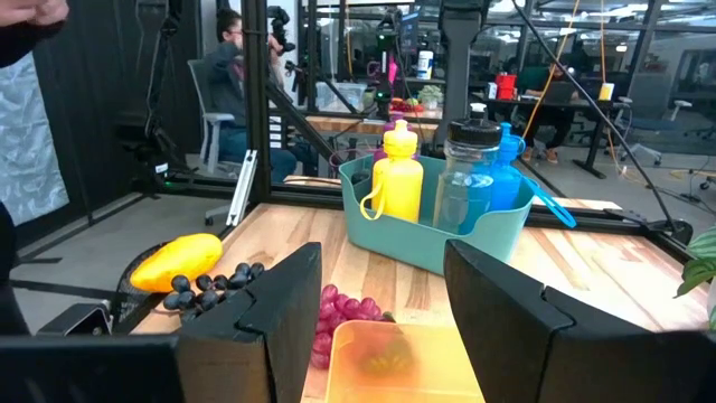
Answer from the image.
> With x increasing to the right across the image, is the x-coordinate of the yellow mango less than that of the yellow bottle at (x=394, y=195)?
Yes
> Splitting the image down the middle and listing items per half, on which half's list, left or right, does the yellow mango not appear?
Right
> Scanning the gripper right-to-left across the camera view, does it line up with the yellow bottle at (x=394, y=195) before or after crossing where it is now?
Before
